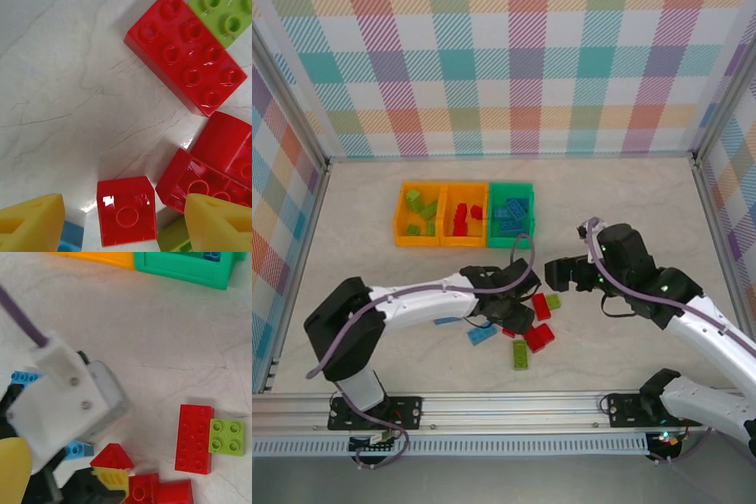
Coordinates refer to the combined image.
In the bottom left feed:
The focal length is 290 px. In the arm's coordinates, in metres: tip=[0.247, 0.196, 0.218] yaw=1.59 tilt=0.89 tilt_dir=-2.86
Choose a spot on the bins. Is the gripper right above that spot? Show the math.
Bins: pixel (185, 258)
Going straight down, the gripper lands at: (235, 456)
Offset right in the picture ≈ -0.031 m
Offset up in the picture ≈ 0.206 m
Picture right, in the arm's axes = (cos(yaw), sin(yaw)) = (cos(1.59), sin(1.59)) = (-0.019, 1.000)
Picture up, in the arm's axes = (-sin(yaw), cos(yaw)) = (-1.000, -0.019)
Move = offset right × picture right + offset up × picture up = -0.031 × (-0.019, 1.000) + 0.206 × (-1.000, -0.019) = (-0.205, -0.035) m
Goal = tip + move = (0.247, 0.196) + (-0.205, -0.035) = (0.042, 0.161) m
Distance to move = √((-0.205)² + (-0.035)²) = 0.208 m
Lined up (within 0.02 m)? 0.208 ≥ 0.02, so no
